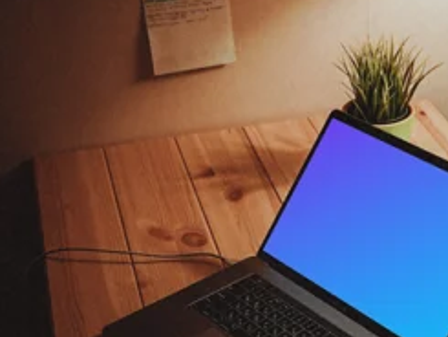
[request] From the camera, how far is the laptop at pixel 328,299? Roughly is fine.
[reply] Approx. 69 in.
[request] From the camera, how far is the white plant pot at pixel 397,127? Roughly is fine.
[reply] Approx. 78 in.
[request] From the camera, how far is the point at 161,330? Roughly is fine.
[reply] Approx. 67 in.
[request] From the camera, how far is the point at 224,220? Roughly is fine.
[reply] Approx. 75 in.
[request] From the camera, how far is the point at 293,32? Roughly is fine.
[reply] Approx. 83 in.
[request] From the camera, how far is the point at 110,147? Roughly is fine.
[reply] Approx. 83 in.
